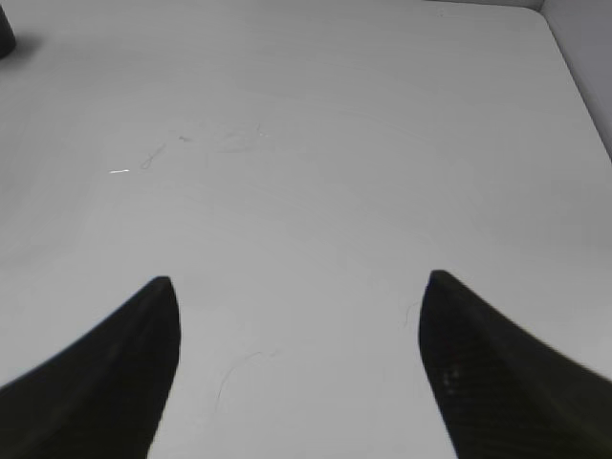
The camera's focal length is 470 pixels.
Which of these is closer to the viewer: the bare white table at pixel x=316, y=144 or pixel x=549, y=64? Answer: bare white table at pixel x=316, y=144
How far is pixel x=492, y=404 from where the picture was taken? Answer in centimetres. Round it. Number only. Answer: 8
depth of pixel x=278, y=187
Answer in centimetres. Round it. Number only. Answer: 41
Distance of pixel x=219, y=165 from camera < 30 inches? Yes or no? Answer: Yes.
